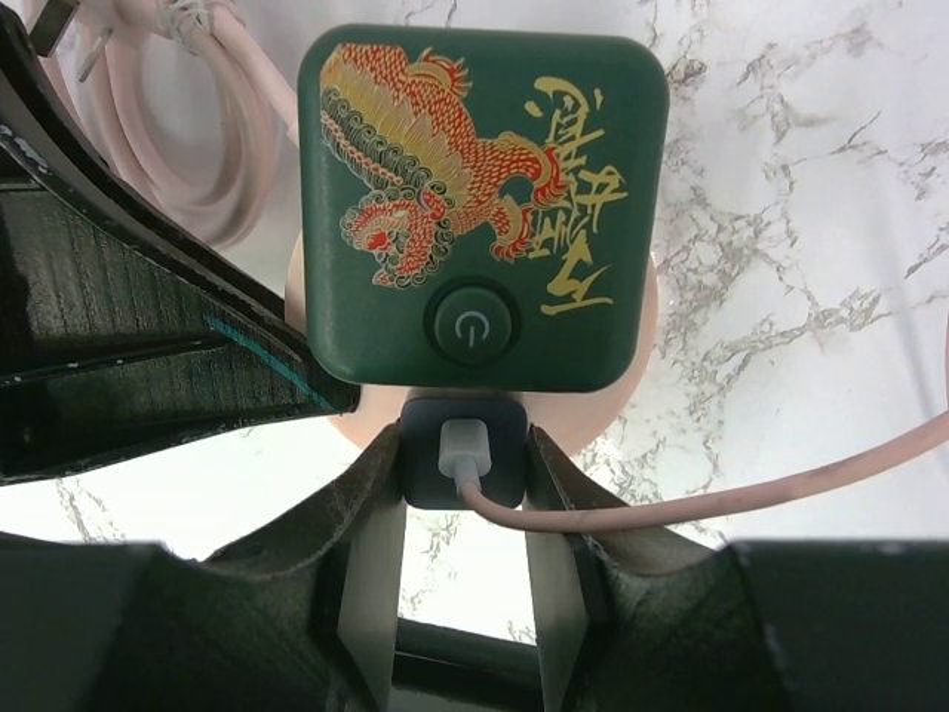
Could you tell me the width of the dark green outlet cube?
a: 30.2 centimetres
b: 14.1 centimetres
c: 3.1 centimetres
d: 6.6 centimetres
d
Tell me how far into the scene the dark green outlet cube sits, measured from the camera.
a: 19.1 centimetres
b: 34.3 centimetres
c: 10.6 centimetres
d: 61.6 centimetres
c
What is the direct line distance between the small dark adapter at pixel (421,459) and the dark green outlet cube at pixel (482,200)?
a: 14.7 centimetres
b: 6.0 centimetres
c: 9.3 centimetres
b
